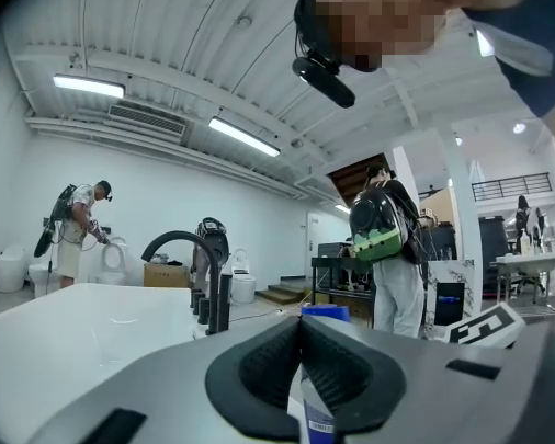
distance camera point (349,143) 266.5 centimeters
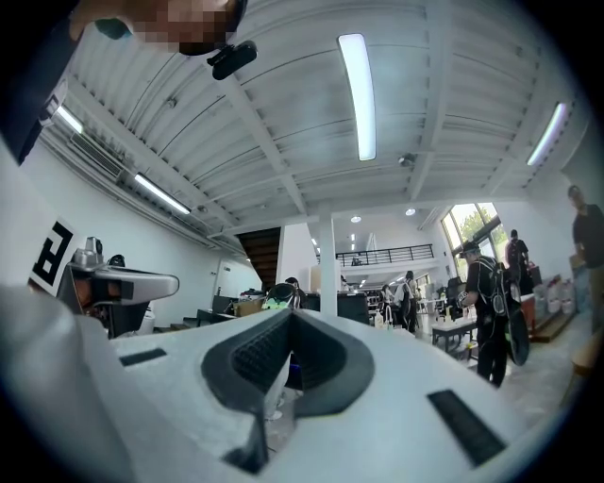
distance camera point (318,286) 367.6 centimeters
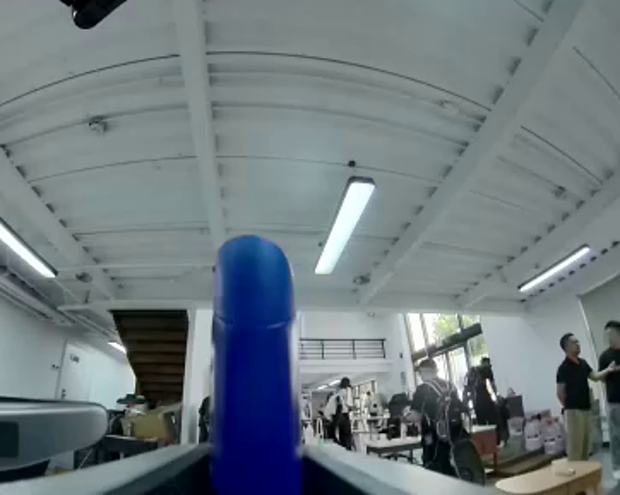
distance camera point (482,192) 230.8 centimeters
